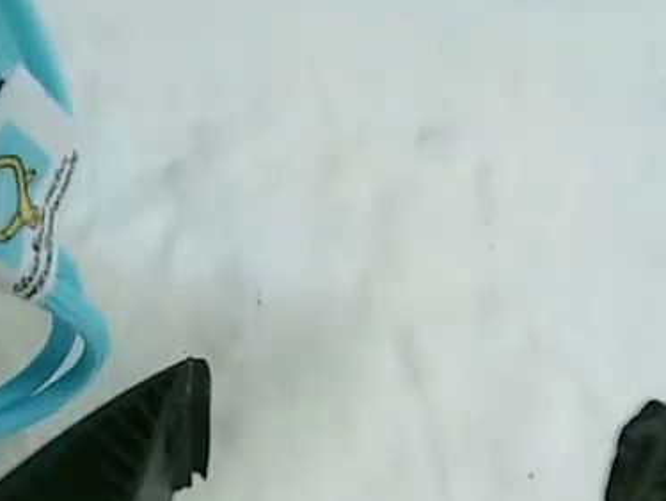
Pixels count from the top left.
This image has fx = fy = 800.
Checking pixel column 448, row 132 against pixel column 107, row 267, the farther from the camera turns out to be pixel column 448, row 132.
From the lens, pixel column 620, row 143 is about 25.1 centimeters away.
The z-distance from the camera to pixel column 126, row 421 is 11.5 centimeters.
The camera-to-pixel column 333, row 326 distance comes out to 21.2 centimeters.
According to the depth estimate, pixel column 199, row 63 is 24.7 centimeters from the camera.
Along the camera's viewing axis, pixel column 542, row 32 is 26.9 centimeters out.
